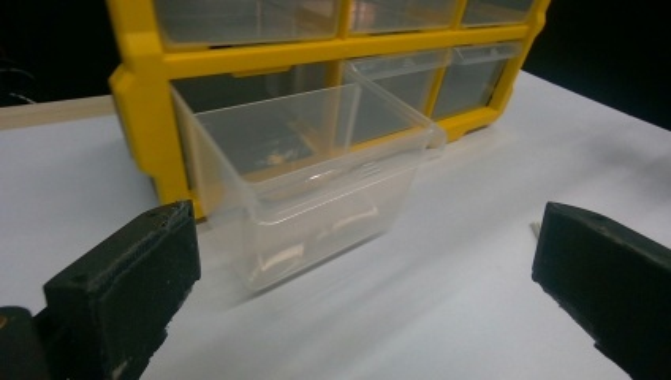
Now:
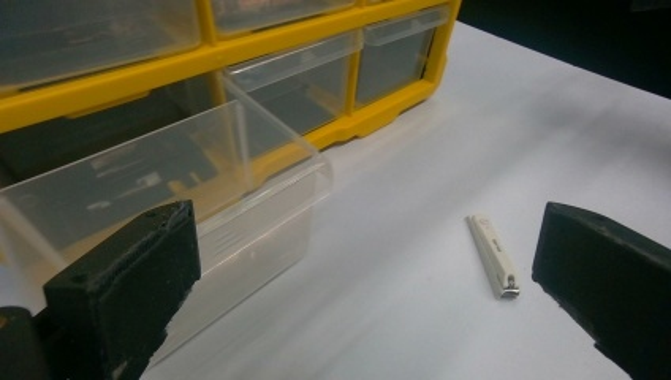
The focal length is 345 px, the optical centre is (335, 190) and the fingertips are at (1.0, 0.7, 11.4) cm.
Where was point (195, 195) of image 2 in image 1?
[289, 168]
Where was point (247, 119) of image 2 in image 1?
[361, 102]
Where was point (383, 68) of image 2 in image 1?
[458, 89]
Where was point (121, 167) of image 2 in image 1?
[256, 126]
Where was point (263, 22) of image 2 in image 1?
[381, 28]
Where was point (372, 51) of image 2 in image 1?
[453, 71]
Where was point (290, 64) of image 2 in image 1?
[395, 65]
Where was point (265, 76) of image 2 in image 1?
[376, 71]
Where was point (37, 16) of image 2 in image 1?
out of view
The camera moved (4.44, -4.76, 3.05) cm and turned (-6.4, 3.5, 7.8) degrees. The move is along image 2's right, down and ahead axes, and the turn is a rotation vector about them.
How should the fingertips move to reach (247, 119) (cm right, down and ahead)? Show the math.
In image 1: (361, 102)
Lens distortion: small
With the camera's turn undone = (361, 102) rotated by (6.4, -3.5, -7.8) degrees = (325, 58)
Disparity in x = 325 - 247 = 78 px
Pixels from centre = 325 - 335 = -10 px
Depth = (focal length * move right - pixels from centre * move ahead) / disparity = (345 * 4.44 - (-10) * 3.05) / 78 = (1531.8 - (-30.5)) / 78 = 1562.3 / 78 = 20.0 cm
Right of the camera = (x - centre x) * depth / focal length = (247 - 335) * 20.0 / 345 = -5.1 cm
Down from the camera = (y - centre y) * depth / focal length = (119 - 190) * 20.0 / 345 = -4.1 cm
From the fingertips = (right, down, depth) - fingertips = (-5.1, -4.1, 20.0) - (1.0, 0.7, 11.4) = (-6.1, -4.8, 8.6) cm
Would the fingertips close on that exact spot? no
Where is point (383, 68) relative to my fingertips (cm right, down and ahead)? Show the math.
In image 1: (458, 89)
Lens distortion: small
With the camera's turn undone = (458, 89) rotated by (6.4, -3.5, -7.8) degrees = (422, 33)
Disparity in x = 422 - 383 = 39 px
Pixels from centre = 422 - 335 = 87 px
Depth = (focal length * move right - pixels from centre * move ahead) / disparity = (345 * 4.44 - 87 * 3.05) / 39 = (1531.8 - 265.35) / 39 = 1266.45 / 39 = 32.5 cm
Right of the camera = (x - centre x) * depth / focal length = (383 - 335) * 32.5 / 345 = 4.5 cm
Down from the camera = (y - centre y) * depth / focal length = (68 - 190) * 32.5 / 345 = -11.5 cm
From the fingertips = (right, down, depth) - fingertips = (4.5, -11.5, 32.5) - (1.0, 0.7, 11.4) = (3.5, -12.2, 21.1) cm
Would the fingertips close on that exact spot? no
